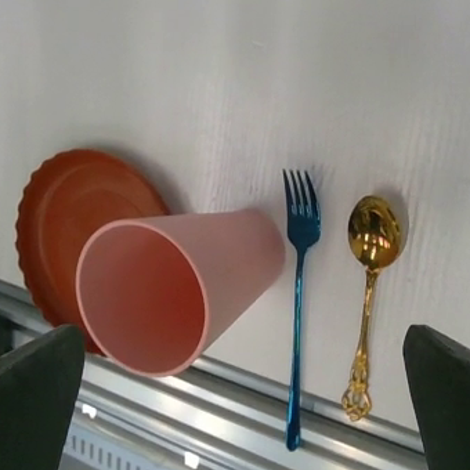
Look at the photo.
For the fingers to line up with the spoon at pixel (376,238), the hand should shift 3.1 inches right.
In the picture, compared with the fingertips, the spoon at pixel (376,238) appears higher.
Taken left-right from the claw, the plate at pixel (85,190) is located 5.4 inches left.
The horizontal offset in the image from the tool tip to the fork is 1.4 inches right.
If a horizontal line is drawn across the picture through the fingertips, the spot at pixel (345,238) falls above it.
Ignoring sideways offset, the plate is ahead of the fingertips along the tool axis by 9.9 inches.
